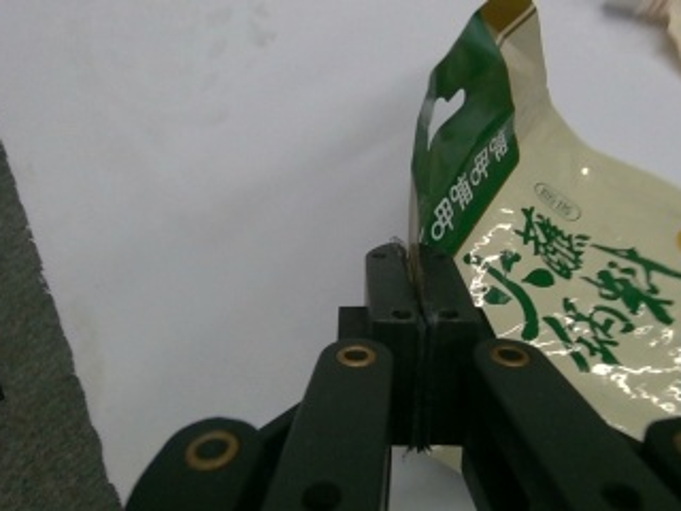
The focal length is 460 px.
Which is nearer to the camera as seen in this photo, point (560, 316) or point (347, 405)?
point (347, 405)

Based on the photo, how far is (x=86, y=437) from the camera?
0.744 metres

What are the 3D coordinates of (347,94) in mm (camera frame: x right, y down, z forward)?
(3, -70, 201)

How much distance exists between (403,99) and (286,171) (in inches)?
2.46

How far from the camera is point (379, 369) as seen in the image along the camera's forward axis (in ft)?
0.229

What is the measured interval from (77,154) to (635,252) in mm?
213

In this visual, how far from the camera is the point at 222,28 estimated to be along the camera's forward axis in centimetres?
22.7

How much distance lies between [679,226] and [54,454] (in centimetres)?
87.2

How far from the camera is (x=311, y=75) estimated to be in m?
0.208

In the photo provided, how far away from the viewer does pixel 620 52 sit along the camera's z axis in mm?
210

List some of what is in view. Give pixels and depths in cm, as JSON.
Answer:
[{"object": "green pouch", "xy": [588, 265], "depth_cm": 15.1}]

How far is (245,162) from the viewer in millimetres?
183

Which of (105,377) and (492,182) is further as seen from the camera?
(492,182)

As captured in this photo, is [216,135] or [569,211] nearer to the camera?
[569,211]

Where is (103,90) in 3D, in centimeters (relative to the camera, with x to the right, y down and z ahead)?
(-10.5, -7.3, 20.7)

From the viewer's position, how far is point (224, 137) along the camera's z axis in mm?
190

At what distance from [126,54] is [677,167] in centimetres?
24.5

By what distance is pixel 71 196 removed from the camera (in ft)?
0.579
